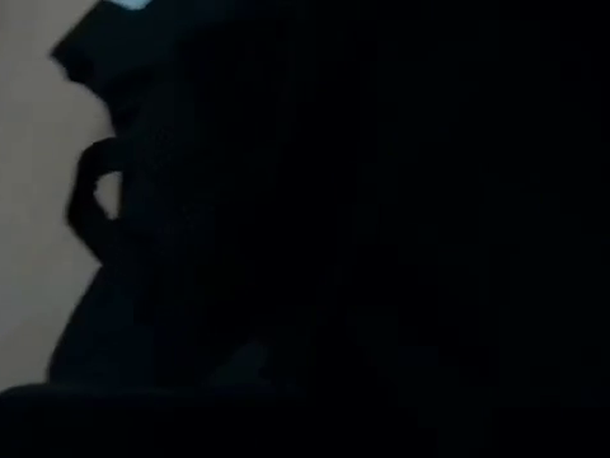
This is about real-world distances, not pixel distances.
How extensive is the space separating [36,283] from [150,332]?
39 millimetres

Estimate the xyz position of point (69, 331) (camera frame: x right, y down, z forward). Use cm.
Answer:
(-6.8, 2.9, 11.1)

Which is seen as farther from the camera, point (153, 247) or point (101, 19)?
point (101, 19)

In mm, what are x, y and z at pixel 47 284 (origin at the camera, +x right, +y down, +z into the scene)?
(-77, 16, 115)

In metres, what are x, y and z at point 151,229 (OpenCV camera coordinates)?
(-0.047, 0.000, 0.119)

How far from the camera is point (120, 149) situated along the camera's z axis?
12.9 centimetres

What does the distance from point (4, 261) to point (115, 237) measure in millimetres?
34

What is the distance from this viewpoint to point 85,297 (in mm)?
115

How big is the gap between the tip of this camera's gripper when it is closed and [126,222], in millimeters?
63

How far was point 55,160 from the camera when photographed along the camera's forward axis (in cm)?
12.9

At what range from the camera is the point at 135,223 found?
0.394ft

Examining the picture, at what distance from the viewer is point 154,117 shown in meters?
0.131

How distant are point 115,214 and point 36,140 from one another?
4.0 cm

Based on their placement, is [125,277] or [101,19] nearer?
[125,277]

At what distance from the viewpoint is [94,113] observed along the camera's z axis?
137 mm

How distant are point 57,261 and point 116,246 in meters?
0.018

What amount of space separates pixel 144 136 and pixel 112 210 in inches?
1.01

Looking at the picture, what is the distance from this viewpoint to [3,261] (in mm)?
116

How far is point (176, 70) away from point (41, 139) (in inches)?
2.00

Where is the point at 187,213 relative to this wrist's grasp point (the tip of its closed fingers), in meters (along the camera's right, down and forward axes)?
(-0.039, -0.024, 0.011)

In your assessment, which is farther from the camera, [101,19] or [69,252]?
[101,19]

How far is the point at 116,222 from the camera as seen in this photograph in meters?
0.122

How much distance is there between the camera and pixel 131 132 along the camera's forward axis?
130 millimetres
